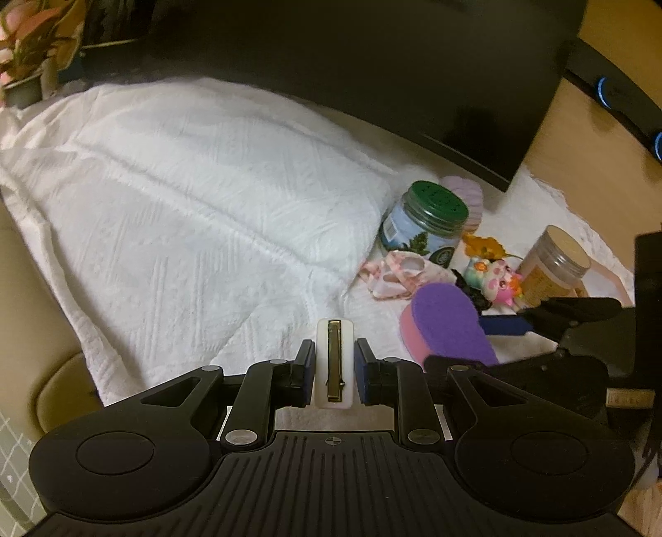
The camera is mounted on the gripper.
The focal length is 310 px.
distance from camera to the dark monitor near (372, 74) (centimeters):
35.5
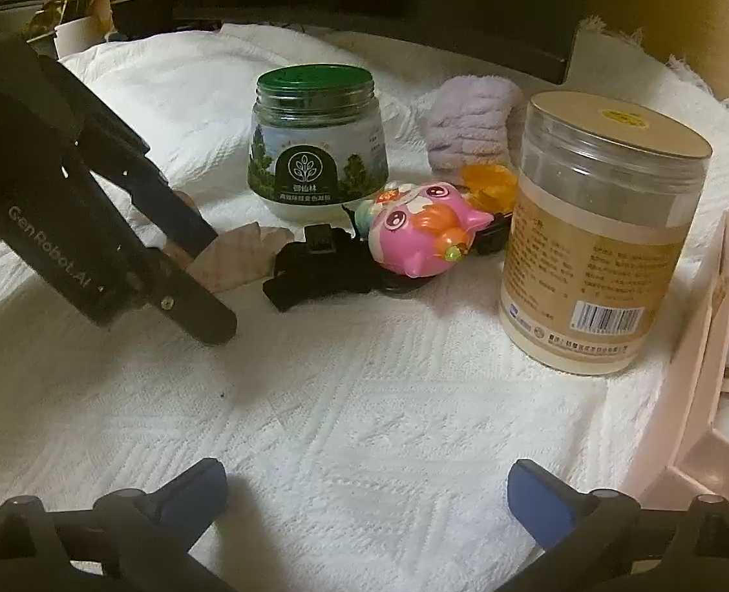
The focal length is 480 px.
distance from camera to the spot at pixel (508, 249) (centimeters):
19.7
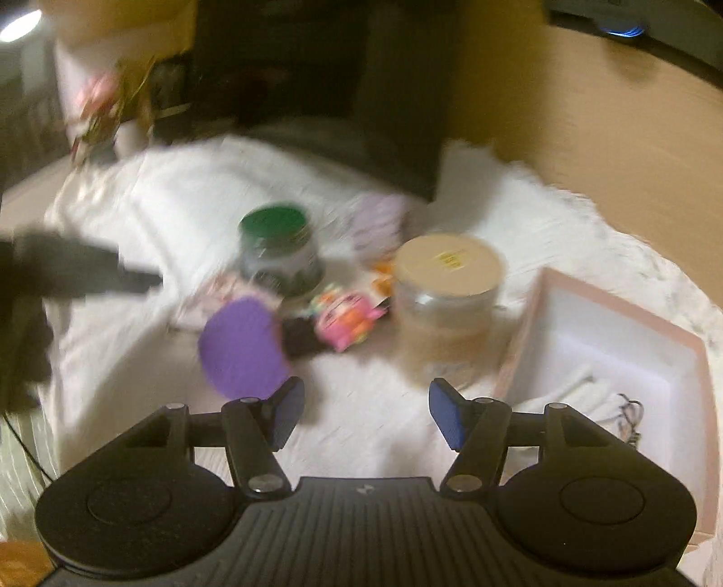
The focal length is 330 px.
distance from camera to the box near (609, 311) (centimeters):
24.6
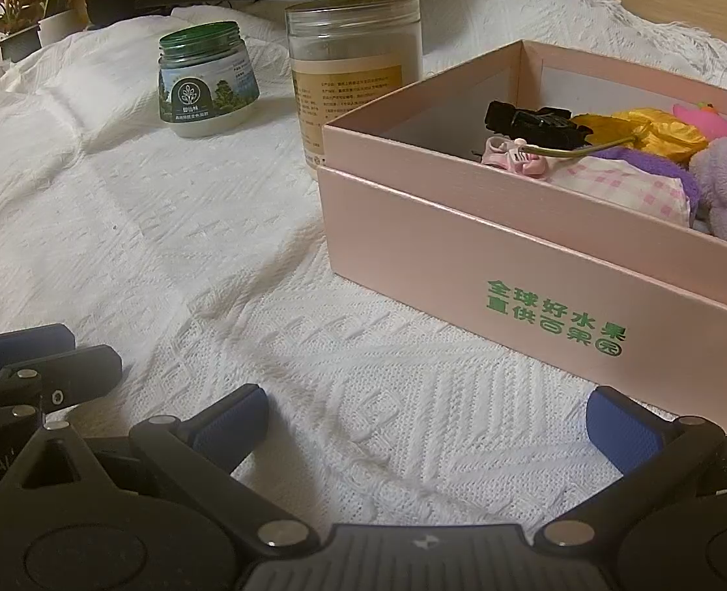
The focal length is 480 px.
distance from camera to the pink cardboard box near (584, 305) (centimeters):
13.6
